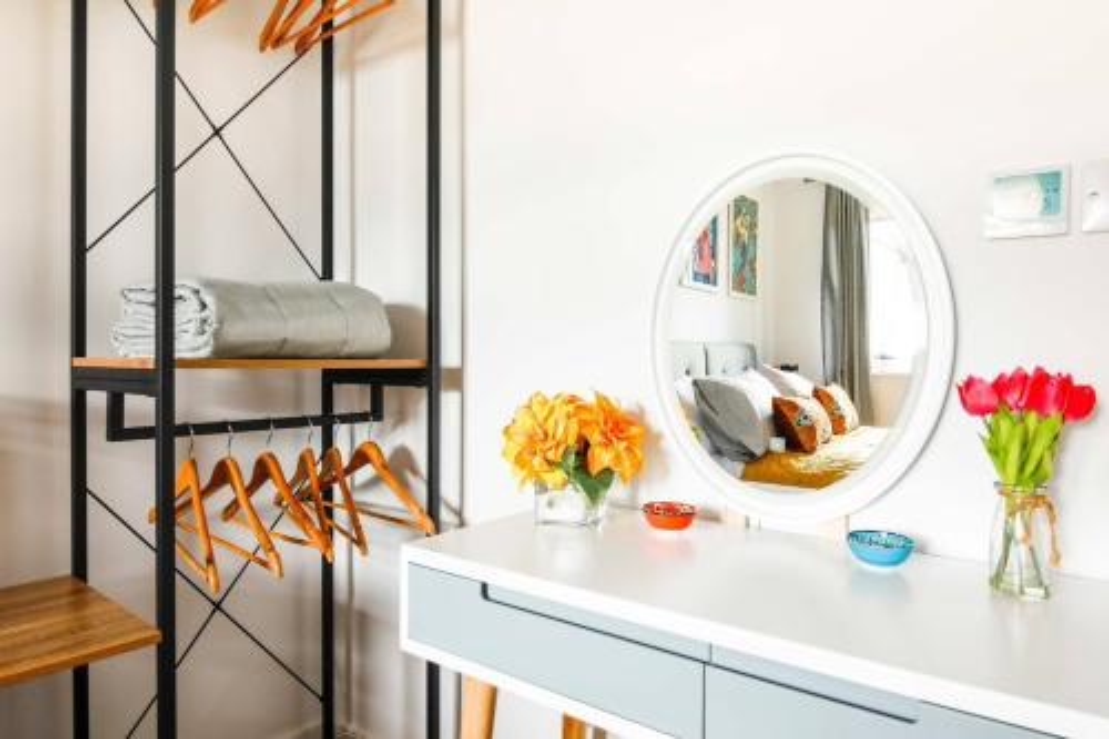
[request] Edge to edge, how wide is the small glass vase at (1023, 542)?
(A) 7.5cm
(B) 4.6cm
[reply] A
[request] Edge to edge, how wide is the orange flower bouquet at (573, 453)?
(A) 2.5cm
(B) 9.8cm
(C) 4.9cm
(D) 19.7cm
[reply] D
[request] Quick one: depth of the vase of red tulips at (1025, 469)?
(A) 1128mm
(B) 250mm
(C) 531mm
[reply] A
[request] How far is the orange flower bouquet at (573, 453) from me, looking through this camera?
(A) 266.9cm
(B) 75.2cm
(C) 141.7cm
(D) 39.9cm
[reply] C
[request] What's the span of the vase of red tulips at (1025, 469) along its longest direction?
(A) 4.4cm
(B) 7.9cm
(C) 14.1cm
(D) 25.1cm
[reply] D
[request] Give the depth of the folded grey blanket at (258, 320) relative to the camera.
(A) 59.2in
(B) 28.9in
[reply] A
